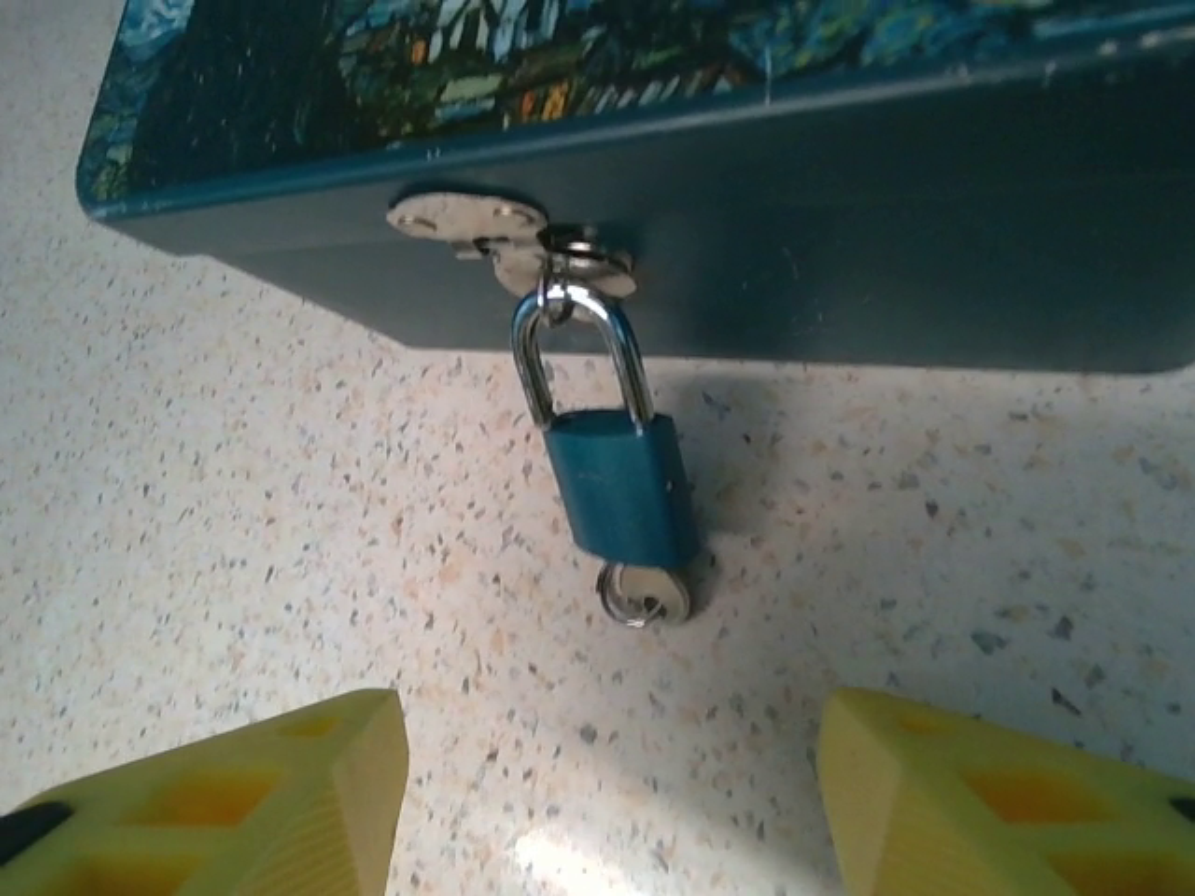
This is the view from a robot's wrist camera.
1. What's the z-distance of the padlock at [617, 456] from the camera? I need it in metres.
About 0.111 metres.
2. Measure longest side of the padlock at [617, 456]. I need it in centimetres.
It measures roughly 4.7 centimetres.
